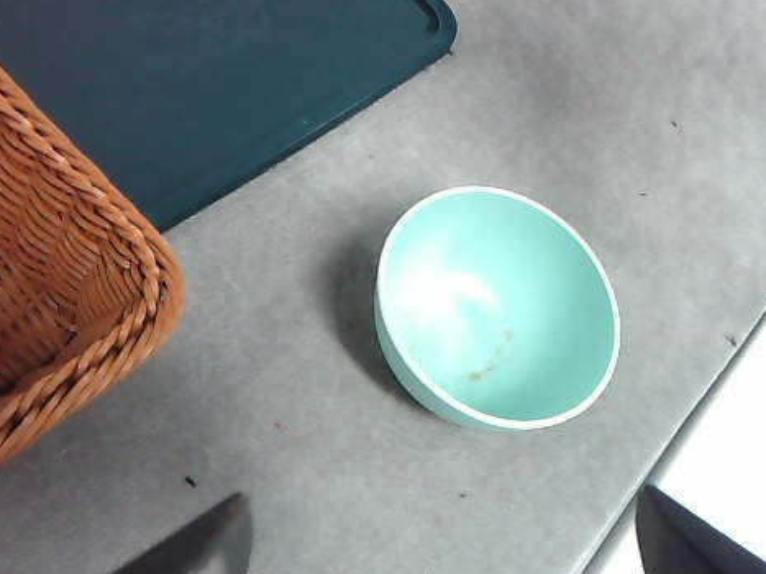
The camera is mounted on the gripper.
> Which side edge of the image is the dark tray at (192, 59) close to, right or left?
left
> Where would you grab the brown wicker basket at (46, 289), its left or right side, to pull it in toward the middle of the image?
right
